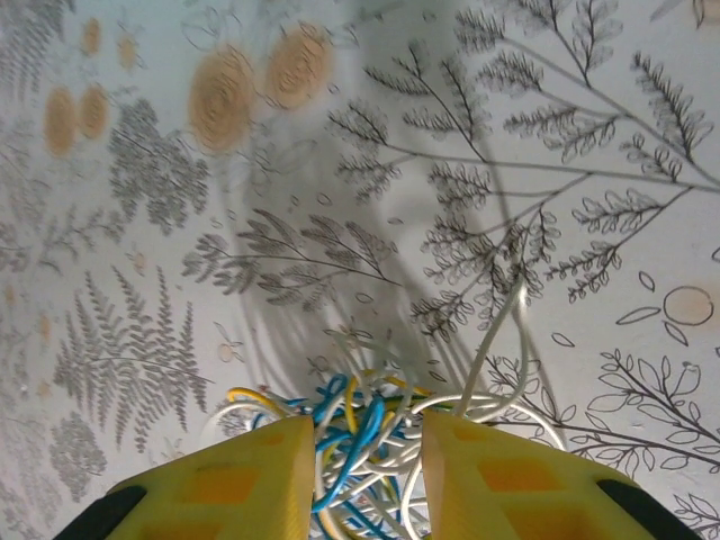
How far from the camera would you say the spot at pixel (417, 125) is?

5.2 in

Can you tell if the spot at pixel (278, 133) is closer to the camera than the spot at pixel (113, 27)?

yes

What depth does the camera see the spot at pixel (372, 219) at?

5.6 in

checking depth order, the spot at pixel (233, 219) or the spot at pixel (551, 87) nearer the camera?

the spot at pixel (551, 87)

